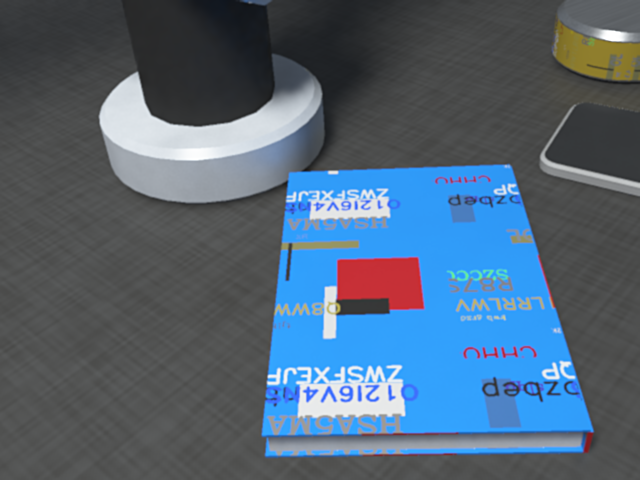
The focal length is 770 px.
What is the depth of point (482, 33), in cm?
57.0
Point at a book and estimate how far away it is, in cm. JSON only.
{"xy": [416, 321], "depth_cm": 31.9}
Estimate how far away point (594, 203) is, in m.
0.397
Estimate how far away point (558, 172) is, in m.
0.414
